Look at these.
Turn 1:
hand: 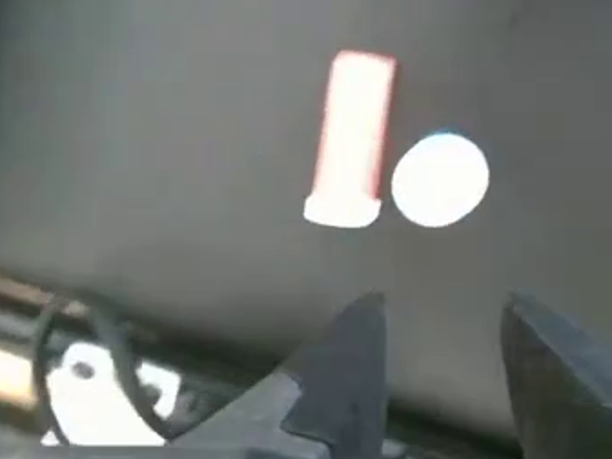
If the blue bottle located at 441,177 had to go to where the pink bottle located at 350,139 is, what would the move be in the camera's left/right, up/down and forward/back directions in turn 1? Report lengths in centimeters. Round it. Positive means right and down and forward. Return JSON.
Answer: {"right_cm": -3, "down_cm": -2, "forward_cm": 4}
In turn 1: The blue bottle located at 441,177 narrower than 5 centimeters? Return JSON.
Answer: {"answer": true}
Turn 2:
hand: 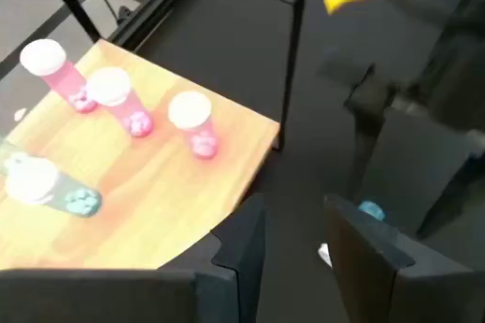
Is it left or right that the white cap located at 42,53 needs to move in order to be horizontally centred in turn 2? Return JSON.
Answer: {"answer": "right"}
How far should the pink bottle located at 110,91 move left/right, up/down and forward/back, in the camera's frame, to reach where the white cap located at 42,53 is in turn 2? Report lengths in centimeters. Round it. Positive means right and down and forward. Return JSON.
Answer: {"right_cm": -5, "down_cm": -3, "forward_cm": 1}
